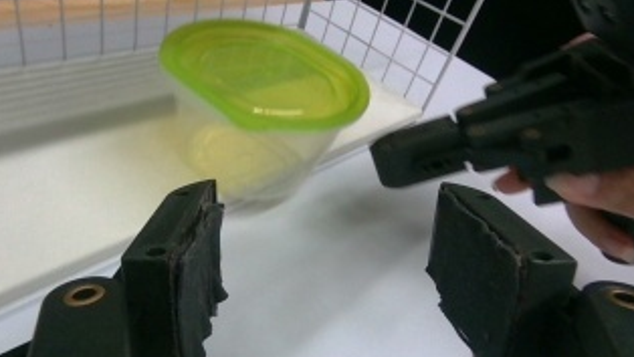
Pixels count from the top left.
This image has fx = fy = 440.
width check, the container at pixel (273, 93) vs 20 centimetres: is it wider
No

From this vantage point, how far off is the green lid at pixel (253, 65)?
~23.9 centimetres

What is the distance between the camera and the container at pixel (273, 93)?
~22.9 centimetres

